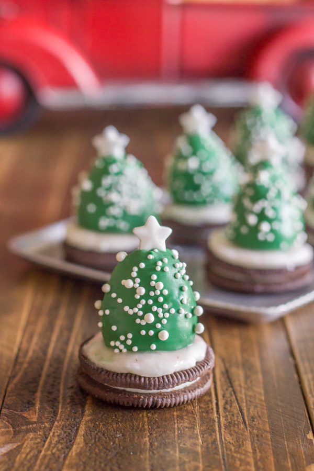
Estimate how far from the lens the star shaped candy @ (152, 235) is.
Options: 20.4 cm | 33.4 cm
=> 33.4 cm
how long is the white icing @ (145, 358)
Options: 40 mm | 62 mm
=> 40 mm
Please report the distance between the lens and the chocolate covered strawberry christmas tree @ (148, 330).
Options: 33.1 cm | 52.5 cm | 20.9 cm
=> 33.1 cm
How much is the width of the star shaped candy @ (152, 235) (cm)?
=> 1.2 cm.
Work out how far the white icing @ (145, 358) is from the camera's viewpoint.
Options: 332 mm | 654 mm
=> 332 mm
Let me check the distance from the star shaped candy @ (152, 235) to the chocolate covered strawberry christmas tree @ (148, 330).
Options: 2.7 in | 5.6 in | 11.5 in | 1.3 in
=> 1.3 in
